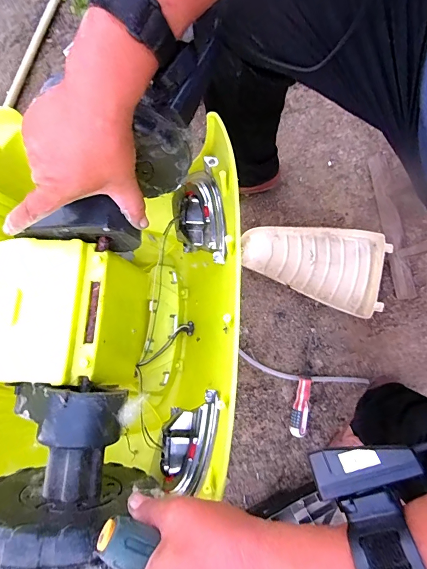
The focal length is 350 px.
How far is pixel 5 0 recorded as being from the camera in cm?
97.2

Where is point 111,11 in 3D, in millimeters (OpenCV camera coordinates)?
(-69, -184, 234)

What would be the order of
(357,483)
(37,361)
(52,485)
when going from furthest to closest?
(37,361) > (52,485) > (357,483)

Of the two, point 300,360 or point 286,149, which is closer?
point 300,360

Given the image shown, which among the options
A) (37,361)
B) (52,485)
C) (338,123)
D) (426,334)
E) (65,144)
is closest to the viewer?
(65,144)

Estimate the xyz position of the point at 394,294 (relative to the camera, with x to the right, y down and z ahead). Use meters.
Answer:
(0.382, 0.020, 0.730)

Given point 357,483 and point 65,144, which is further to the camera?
point 65,144

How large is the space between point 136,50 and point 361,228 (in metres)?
0.645

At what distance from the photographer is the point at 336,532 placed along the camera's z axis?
219 mm

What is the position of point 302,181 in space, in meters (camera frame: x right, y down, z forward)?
(0.203, -0.234, 0.790)

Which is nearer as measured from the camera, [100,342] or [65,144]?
[65,144]

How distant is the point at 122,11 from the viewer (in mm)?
233

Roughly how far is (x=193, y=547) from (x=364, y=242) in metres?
0.663

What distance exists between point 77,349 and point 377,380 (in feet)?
1.964

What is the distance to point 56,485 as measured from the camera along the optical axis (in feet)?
1.015

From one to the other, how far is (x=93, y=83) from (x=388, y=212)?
65.6cm

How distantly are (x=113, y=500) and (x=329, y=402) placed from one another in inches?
20.03

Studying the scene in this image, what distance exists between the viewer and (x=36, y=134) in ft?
0.935

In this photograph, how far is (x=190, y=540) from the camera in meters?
0.233

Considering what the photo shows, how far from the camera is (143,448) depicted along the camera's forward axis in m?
0.475

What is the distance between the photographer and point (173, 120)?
338 millimetres

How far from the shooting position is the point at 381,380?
698 millimetres

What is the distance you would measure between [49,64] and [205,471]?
1.044 meters
